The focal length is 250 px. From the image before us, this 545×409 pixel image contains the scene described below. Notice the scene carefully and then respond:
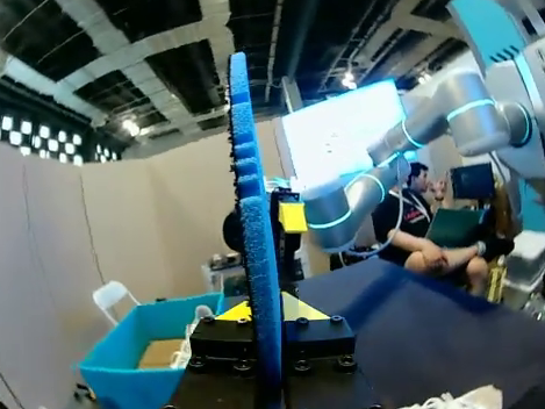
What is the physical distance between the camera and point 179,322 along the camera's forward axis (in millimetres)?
653

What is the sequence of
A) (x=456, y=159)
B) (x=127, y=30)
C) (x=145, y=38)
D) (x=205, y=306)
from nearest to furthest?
(x=205, y=306) → (x=456, y=159) → (x=127, y=30) → (x=145, y=38)

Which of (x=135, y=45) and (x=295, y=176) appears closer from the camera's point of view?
(x=295, y=176)

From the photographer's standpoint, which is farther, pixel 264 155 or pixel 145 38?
pixel 145 38

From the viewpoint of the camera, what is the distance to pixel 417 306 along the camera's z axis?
0.55 meters

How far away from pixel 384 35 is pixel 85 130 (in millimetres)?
8006

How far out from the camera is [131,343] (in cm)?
53.0

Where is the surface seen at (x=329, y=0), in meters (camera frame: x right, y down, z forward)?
(1.021, -3.722, 3.254)

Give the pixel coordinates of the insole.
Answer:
(256,252)

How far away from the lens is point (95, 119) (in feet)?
16.38

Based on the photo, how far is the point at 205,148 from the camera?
249.5 centimetres

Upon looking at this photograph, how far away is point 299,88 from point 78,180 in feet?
19.36

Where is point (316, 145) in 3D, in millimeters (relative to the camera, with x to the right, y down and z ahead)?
(370, -492, 2003)

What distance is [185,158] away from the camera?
251.6 cm

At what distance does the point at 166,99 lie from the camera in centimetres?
528.6

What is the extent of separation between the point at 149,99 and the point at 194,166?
4.25 meters

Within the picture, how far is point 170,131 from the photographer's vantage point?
6563 millimetres

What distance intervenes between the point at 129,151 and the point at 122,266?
5.66 meters
